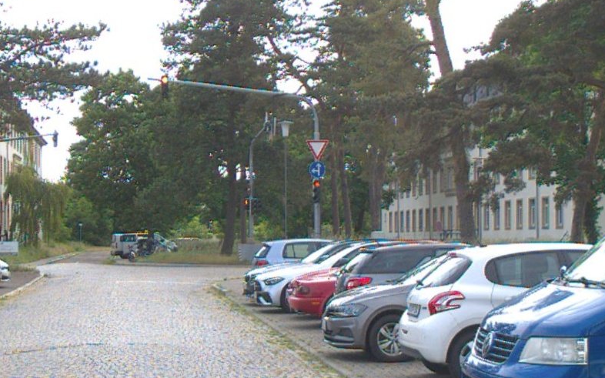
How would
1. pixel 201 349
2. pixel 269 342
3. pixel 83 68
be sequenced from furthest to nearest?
1. pixel 83 68
2. pixel 269 342
3. pixel 201 349

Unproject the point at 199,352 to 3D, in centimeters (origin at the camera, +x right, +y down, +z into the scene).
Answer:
(-139, 212, 1681)

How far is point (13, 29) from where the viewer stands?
54792 mm

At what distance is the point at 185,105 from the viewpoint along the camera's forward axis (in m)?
72.9

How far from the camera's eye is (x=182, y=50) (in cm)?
7288

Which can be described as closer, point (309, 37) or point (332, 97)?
point (332, 97)

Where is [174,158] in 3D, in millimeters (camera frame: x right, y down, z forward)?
(-7689, -1708, 74217)

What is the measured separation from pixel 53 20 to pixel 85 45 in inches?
81.9

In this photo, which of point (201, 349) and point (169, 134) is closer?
point (201, 349)

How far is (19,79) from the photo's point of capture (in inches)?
1839

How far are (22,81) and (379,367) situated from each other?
36.2m

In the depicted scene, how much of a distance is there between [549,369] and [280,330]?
1343cm

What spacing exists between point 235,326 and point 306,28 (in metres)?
49.7

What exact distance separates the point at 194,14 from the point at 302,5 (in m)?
8.75

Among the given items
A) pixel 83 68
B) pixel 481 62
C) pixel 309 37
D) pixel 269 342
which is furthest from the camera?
pixel 309 37

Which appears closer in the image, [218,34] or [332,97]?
[332,97]

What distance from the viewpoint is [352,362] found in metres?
16.0

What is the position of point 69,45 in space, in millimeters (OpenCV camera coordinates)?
(-9973, -5880, 52848)

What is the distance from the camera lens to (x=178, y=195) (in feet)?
252

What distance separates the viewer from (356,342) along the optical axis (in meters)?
16.3

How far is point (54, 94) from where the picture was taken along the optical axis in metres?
47.8

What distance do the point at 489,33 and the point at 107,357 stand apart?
2119cm

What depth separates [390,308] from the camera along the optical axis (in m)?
16.6
